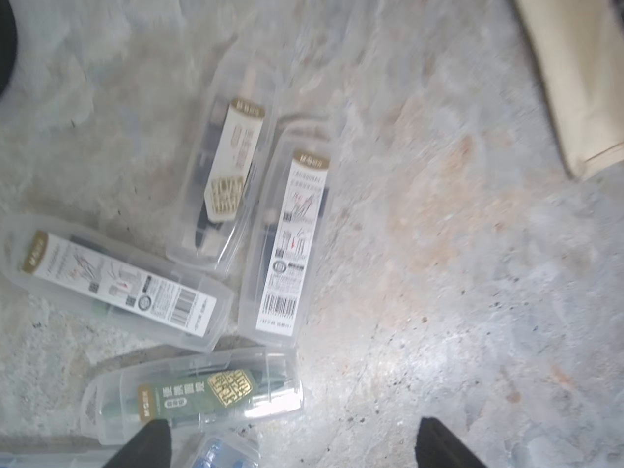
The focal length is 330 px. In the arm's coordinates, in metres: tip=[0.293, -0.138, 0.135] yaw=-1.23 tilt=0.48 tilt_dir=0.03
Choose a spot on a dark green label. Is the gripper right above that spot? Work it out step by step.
Dark green label: pixel (195, 397)
Where the gripper would land: (267, 318)
Error right in the image ≈ -0.047 m
Error up in the image ≈ -0.045 m
Image right, in the arm's axes = (cos(yaw), sin(yaw)) = (cos(-1.23), sin(-1.23)) = (0.334, -0.942)
Image up, in the arm's axes = (-sin(yaw), cos(yaw)) = (0.942, 0.334)
Move = error right × image right + error up × image up = -0.047 × (0.334, -0.942) + (-0.045) × (0.942, 0.334) = (-0.058, 0.029) m
Target = tip + move = (0.293, -0.138) + (-0.058, 0.029) = (0.235, -0.109) m
Distance to move = √((-0.058)² + 0.029²) = 0.065 m
Lined up (within 0.02 m)? 0.065 ≥ 0.02, so no
